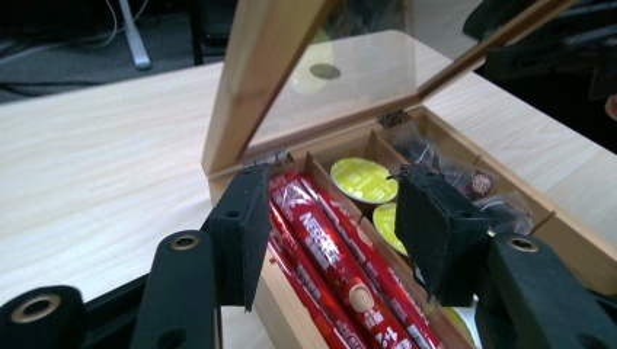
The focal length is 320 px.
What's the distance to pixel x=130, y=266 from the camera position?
25.2 cm.

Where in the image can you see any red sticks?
x=328, y=246

